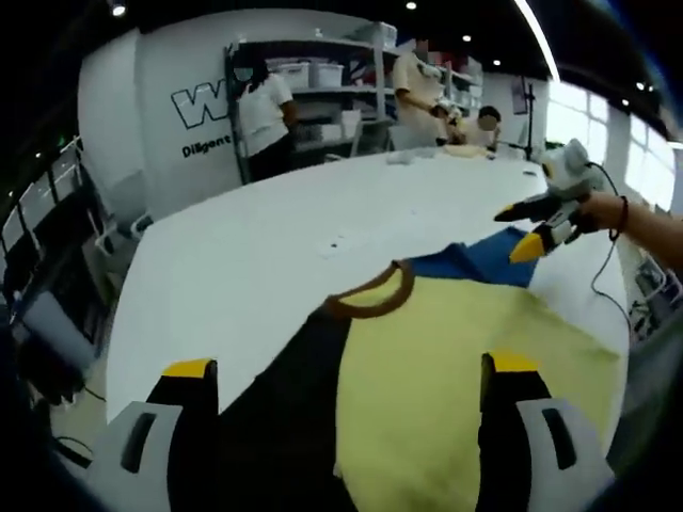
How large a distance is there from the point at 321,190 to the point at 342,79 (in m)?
2.631

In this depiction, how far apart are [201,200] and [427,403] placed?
2.558 meters

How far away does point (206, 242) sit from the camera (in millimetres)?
462

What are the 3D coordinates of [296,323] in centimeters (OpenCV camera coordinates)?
(-6.4, 8.6, 27.5)

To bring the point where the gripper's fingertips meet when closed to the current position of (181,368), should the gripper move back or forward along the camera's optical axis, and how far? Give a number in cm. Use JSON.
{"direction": "back", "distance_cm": 4.8}

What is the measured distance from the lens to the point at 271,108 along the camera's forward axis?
4.064ft

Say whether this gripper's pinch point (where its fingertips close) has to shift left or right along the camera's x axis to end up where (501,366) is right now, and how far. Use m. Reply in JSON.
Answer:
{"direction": "right", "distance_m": 0.071}

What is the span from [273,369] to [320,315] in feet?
0.300

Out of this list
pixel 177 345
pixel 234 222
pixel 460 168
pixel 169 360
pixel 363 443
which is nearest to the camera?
pixel 363 443

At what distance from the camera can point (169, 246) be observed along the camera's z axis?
46.7cm

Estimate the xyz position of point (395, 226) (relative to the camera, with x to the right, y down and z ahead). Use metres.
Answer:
(0.101, -0.060, 0.458)

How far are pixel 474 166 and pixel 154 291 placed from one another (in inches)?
50.12

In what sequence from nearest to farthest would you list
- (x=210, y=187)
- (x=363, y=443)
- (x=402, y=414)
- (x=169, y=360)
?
(x=363, y=443), (x=402, y=414), (x=169, y=360), (x=210, y=187)

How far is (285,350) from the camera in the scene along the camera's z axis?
0.782 feet

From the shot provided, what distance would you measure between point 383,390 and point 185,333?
0.914 feet

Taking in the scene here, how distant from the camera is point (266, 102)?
1204 millimetres

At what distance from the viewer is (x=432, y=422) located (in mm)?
158

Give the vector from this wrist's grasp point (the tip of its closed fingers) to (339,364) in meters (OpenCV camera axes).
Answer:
(-0.004, 0.065, 0.098)

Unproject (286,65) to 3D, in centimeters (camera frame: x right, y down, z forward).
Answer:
(-51.3, -163.4, 138.6)

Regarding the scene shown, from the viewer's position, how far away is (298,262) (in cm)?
37.8

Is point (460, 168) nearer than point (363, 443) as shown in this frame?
No

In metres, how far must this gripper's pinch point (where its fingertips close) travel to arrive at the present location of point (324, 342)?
0.133

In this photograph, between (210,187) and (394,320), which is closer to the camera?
(394,320)

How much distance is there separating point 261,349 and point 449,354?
0.218 meters

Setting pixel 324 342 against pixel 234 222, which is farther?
pixel 234 222

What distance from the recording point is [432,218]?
1.588 ft

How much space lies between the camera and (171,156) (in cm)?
160.4
